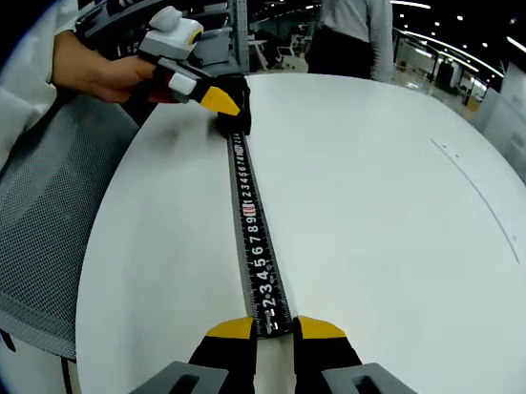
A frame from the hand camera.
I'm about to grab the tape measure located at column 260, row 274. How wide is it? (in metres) 0.025 metres
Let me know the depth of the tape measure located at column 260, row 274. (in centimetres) 14.0 centimetres
